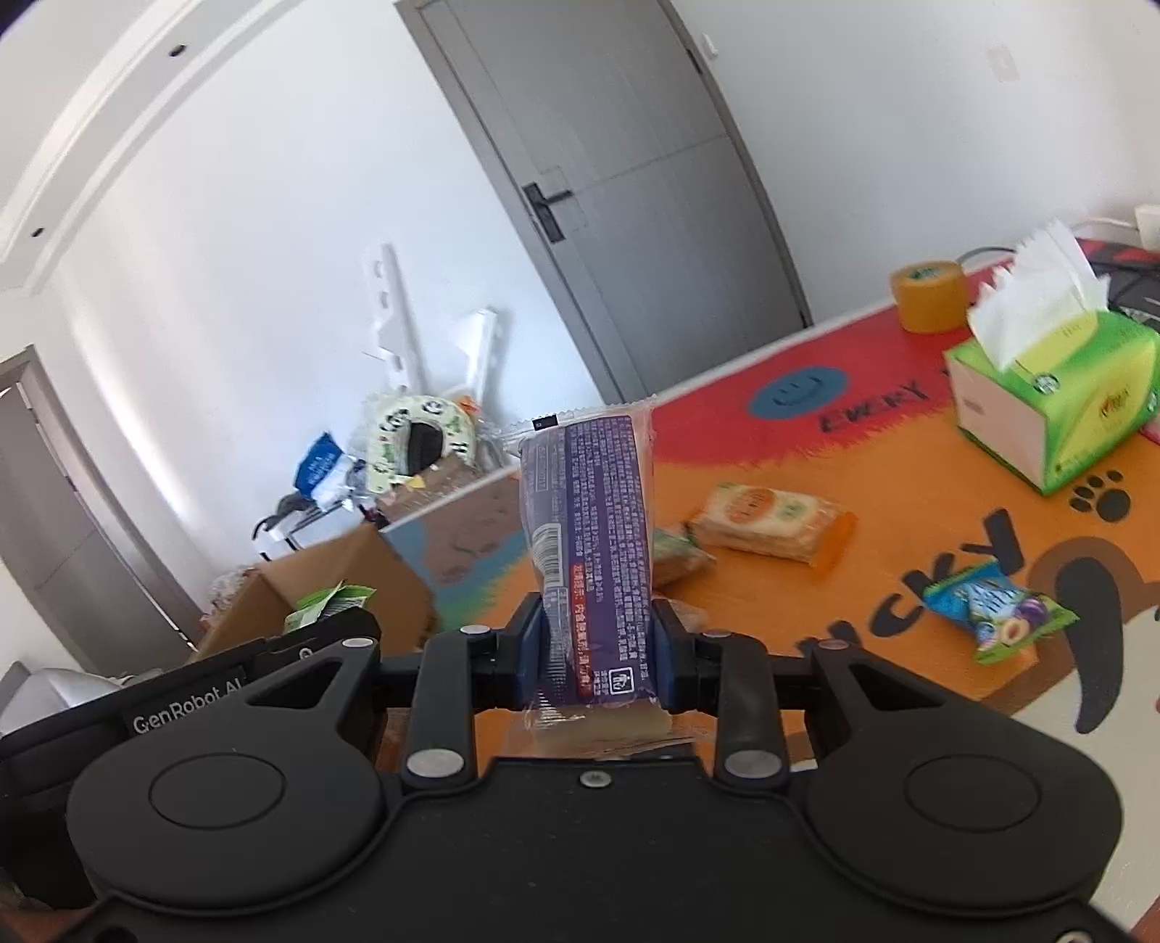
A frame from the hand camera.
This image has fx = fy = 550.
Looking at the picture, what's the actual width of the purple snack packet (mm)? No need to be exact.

29mm

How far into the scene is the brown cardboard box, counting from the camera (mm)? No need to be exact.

319mm

